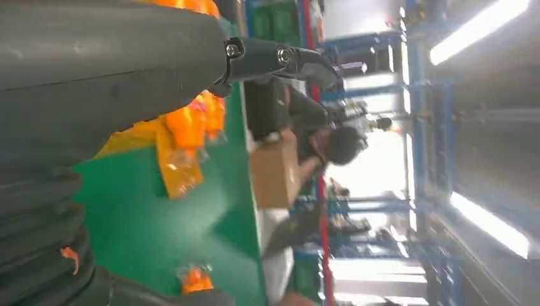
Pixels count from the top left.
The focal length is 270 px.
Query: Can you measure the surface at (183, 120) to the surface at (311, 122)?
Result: Straight line: 1.12 m.
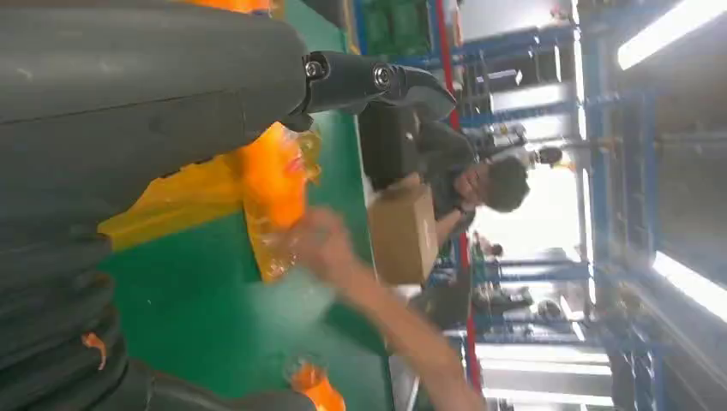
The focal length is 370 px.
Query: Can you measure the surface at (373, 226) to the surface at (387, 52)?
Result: Straight line: 2.02 m.
